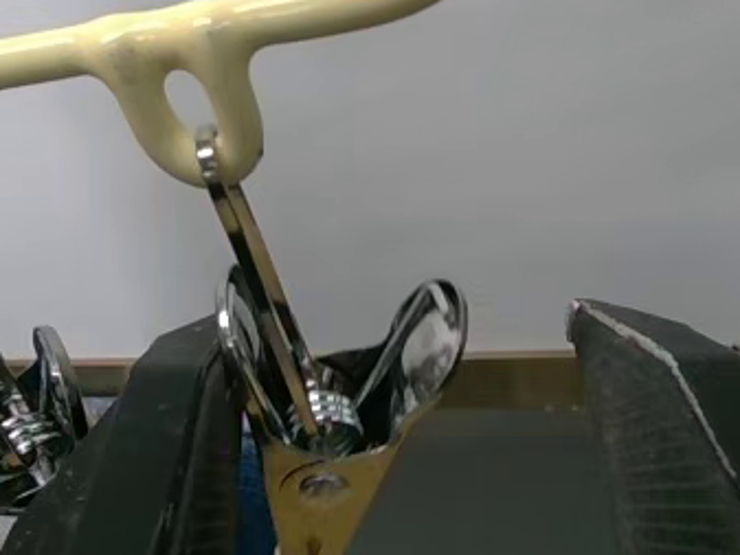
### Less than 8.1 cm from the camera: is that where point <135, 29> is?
No.

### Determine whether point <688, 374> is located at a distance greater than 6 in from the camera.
No.

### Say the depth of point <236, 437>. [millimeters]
93

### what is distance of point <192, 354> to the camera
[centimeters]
8.6

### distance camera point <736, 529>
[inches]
2.6

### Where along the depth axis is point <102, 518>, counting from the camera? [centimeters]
6.7

